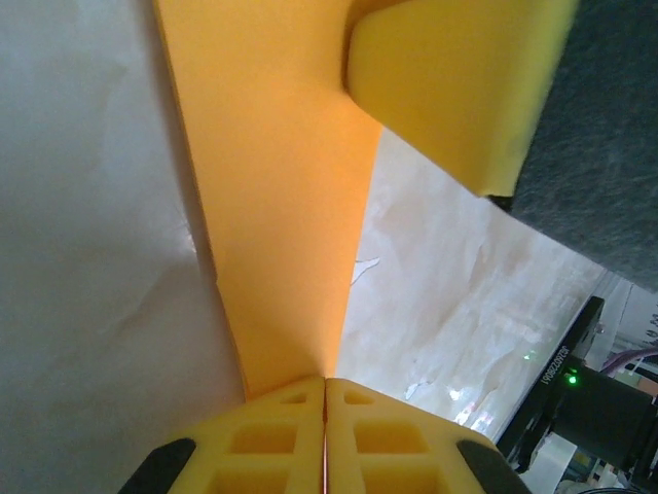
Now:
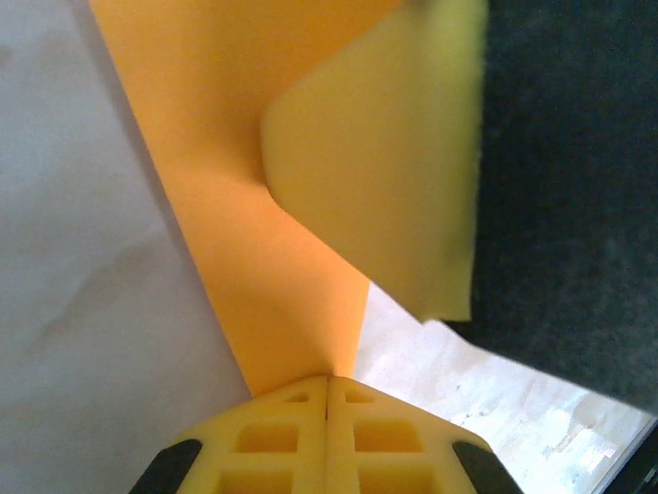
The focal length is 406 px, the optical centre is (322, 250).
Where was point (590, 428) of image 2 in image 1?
[495, 389]
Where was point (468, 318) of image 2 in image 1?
moved
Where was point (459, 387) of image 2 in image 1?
[415, 361]
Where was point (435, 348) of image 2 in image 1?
[403, 328]
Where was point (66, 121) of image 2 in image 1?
[160, 132]
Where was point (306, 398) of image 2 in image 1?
moved
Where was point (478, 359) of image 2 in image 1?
[431, 336]
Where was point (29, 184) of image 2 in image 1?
[123, 189]
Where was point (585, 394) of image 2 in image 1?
[494, 362]
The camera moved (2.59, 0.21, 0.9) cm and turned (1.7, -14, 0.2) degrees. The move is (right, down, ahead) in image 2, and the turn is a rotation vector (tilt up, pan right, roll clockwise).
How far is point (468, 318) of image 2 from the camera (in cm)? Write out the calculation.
Same point in image 1: it moved, so can't triangulate
Depth by eye ≈ 4.1 cm
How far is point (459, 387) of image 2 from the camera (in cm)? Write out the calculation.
Same point in image 1: (415, 361)
Lens distortion: small
With the camera's turn undone = (415, 361) rotated by (-1.7, 14, -0.2) degrees = (530, 385)
Parallax in x = 530 - 459 = 71 px
Pixels from centre = 530 - 322 = 208 px
Depth = (focal length * move right - pixels from centre * move ahead) / parallax = (406 * 2.59 - 208 * 0.9) / 71 = (1051.54 - 187.2) / 71 = 864.34 / 71 = 12.2 cm
